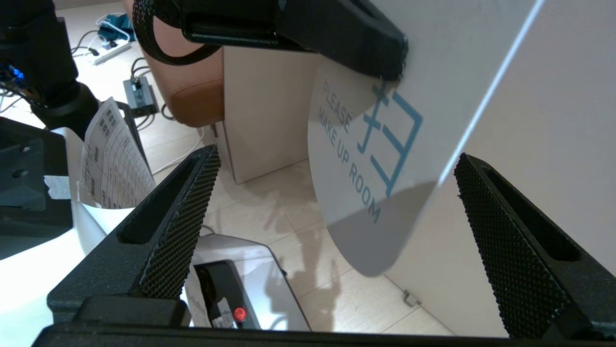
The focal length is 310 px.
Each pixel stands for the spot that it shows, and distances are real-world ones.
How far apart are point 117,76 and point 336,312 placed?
55.25 inches

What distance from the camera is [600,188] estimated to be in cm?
38.8

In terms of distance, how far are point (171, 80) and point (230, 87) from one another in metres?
0.156

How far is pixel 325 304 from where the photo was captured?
889mm

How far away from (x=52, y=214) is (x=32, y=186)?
2.3 centimetres

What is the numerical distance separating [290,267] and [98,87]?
1192 mm

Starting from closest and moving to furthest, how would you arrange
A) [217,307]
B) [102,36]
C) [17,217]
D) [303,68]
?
[17,217] < [217,307] < [303,68] < [102,36]

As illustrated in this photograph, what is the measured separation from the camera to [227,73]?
0.834 metres

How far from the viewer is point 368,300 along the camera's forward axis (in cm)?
91.1

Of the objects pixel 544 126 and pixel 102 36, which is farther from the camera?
pixel 102 36

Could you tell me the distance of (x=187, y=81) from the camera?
2.729 feet

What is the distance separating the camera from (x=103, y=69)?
145.9 centimetres

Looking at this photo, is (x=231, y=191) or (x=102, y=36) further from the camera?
(x=102, y=36)

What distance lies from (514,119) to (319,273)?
27.49 inches

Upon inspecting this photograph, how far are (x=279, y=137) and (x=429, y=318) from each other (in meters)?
0.746

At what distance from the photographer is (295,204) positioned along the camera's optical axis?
110.6cm

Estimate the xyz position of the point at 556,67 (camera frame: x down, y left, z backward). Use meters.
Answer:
(-0.121, -0.285, -0.351)

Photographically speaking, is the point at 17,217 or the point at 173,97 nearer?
the point at 17,217

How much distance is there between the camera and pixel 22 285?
0.176 meters

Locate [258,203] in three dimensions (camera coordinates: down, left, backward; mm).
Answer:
(104, 178, -1097)

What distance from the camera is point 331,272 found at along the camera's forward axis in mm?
953

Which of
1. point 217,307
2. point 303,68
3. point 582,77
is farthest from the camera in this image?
point 303,68

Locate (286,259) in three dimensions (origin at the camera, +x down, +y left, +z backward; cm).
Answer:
(26.7, 6.9, -97.0)
